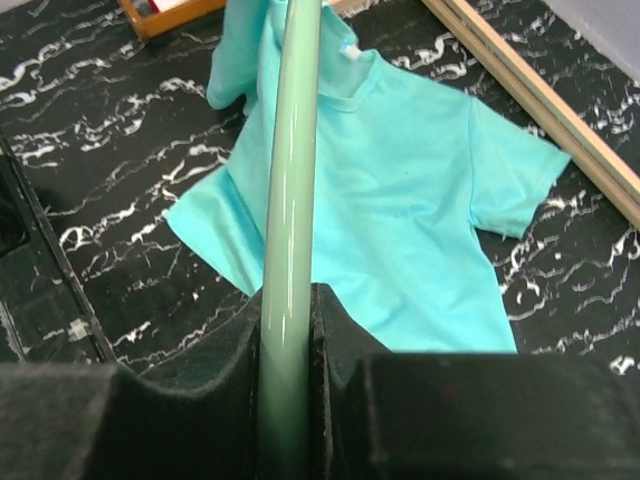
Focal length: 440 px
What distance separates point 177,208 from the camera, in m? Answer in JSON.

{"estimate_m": 0.484}

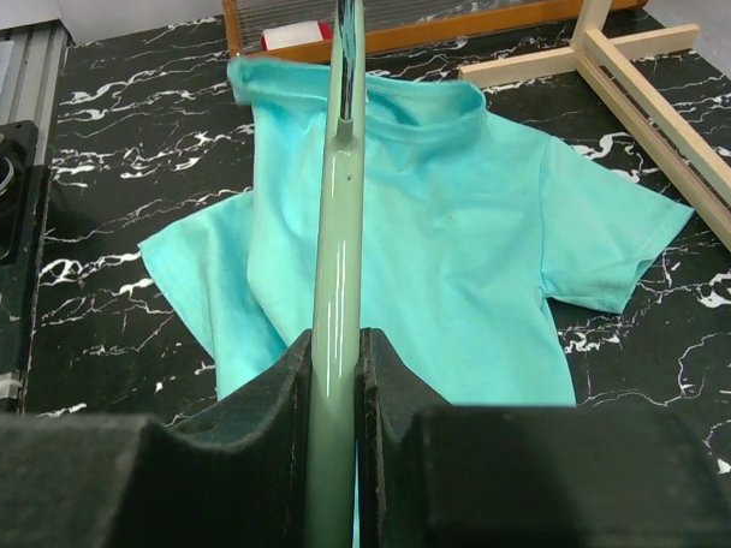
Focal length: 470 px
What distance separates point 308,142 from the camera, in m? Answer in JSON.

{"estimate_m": 0.409}

